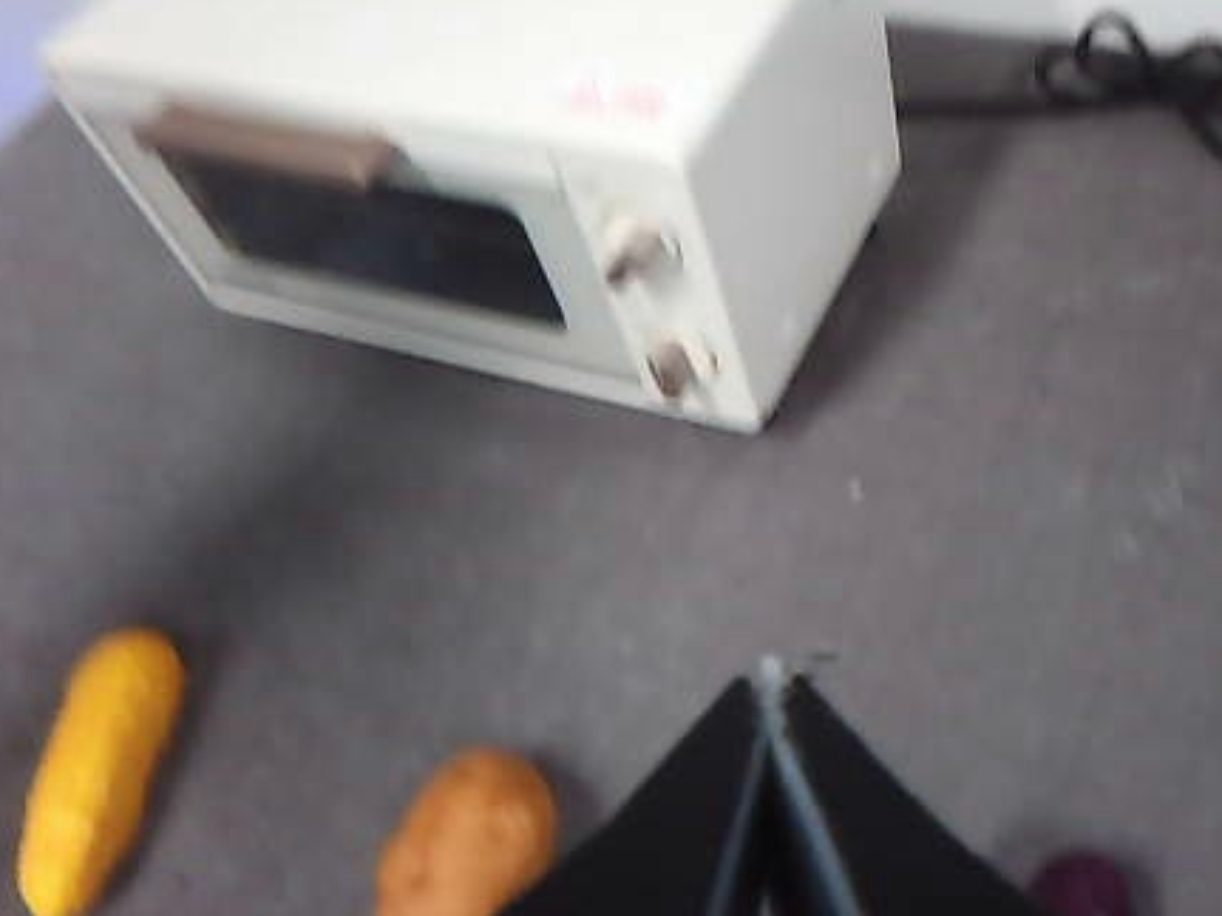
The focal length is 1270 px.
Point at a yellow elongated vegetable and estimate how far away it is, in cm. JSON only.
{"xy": [123, 690], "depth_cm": 58.4}
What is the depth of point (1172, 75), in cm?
75.3
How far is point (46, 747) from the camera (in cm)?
61.7
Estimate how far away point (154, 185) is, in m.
0.68
